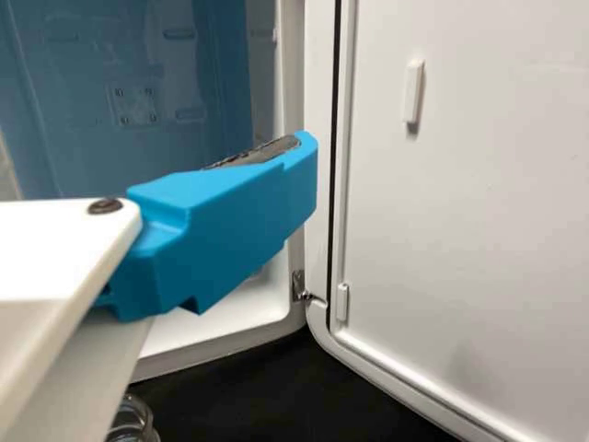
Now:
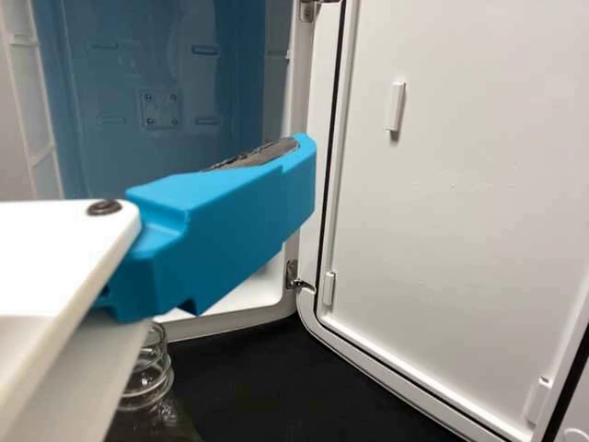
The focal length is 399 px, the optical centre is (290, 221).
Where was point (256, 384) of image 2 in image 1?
[268, 417]
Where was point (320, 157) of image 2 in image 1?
[323, 153]
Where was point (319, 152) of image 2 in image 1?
[321, 147]
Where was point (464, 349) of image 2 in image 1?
[508, 374]
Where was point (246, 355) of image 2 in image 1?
[254, 382]
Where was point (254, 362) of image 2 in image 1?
[264, 389]
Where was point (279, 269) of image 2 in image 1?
[284, 280]
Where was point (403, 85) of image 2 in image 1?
[421, 66]
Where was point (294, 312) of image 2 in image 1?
[305, 326]
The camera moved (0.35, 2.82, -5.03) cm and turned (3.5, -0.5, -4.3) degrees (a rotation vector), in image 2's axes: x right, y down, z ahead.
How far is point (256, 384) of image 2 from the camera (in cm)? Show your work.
In image 1: (268, 417)
Lens distortion: small
Without the rotation = (268, 417) rotated by (-3.5, 0.5, 4.3) degrees = (255, 446)
Shift in y = 446 − 384 = 62 px
Pixels from centre = 446 − 221 = 225 px
Depth = (focal length × move down − pixels from centre × move ahead) ÷ shift = (399 × 2.82 − 225 × (-5.03)) ÷ 62 = (1125.18 − (-1131.75)) ÷ 62 = 2256.93 ÷ 62 = 36.4 cm
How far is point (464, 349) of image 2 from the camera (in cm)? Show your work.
In image 1: (508, 374)
Lens distortion: small
Without the rotation = (508, 374) rotated by (-3.5, 0.5, 4.3) degrees = (505, 420)
Shift in y = 420 − 349 = 71 px
Pixels from centre = 420 − 221 = 199 px
Depth = (focal length × move down − pixels from centre × move ahead) ÷ shift = (399 × 2.82 − 199 × (-5.03)) ÷ 71 = (1125.18 − (-1000.97)) ÷ 71 = 2126.15 ÷ 71 = 29.9 cm
